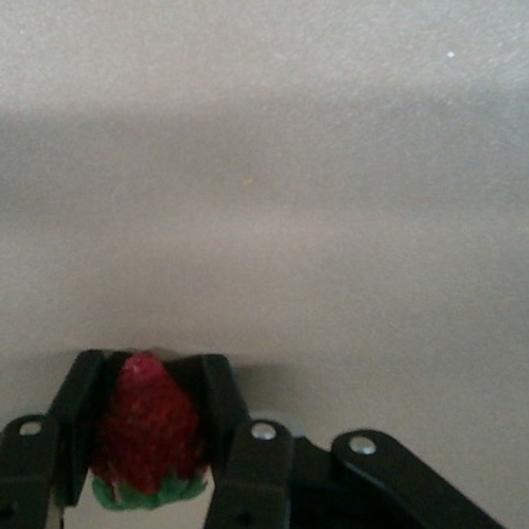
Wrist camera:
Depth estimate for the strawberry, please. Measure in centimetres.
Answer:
13
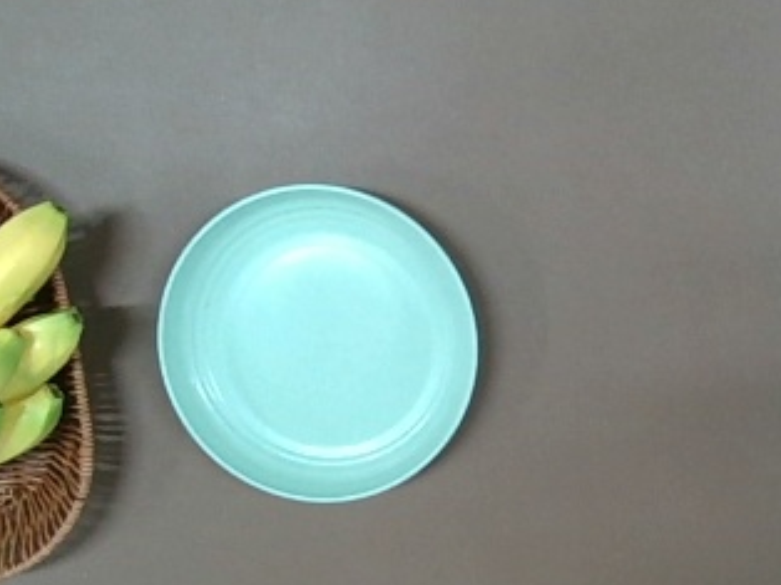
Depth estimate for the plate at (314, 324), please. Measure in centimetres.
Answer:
61
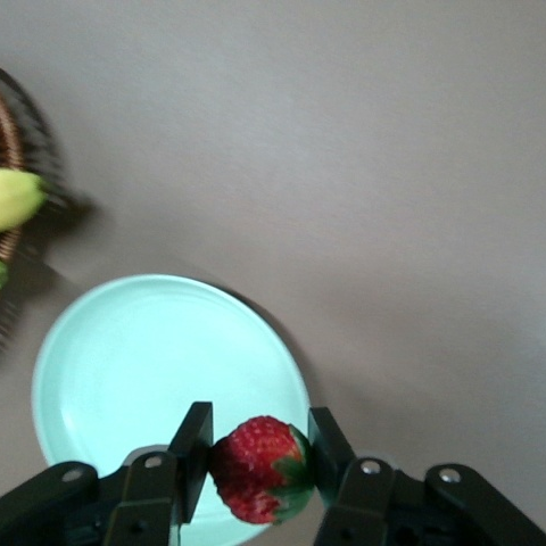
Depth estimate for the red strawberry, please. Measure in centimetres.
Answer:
13
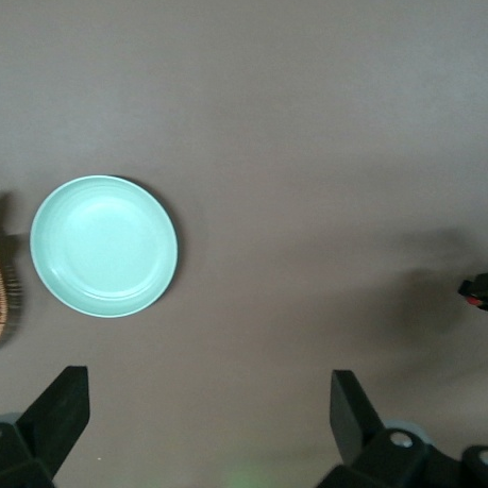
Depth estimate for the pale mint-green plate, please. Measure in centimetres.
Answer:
58
